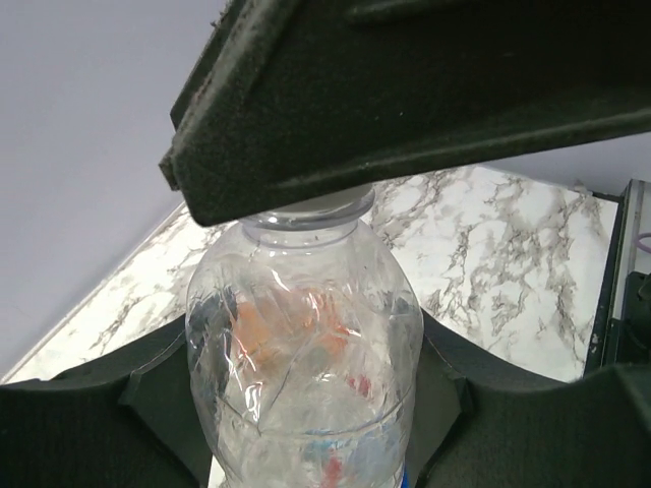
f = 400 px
I want to know how far the spot at (521,208) is from the camera.
[A] 1.513 m
[B] 3.320 m
[C] 7.285 m
[D] 0.689 m
[D] 0.689 m
the spot at (625,36) vs the spot at (607,270), which is further away
[A] the spot at (607,270)
[B] the spot at (625,36)
[A] the spot at (607,270)
I'd like the distance from the camera to the spot at (123,258).
[A] 0.333 m
[B] 0.074 m
[C] 0.705 m
[D] 0.157 m
[C] 0.705 m
Checking: how far is the spot at (415,143) from my camera right now?
[A] 0.121 m
[B] 0.065 m
[B] 0.065 m
Depth estimate for the spot at (198,377), please.
[A] 0.191 m
[B] 0.099 m
[B] 0.099 m
If I drew a straight line from the spot at (198,377) to the spot at (415,143), how long would it be?
[A] 0.076 m
[B] 0.190 m
[C] 0.048 m
[D] 0.120 m
[A] 0.076 m
camera to the spot at (262,181) distance pls
[A] 0.063 m
[B] 0.207 m
[C] 0.375 m
[D] 0.114 m
[A] 0.063 m
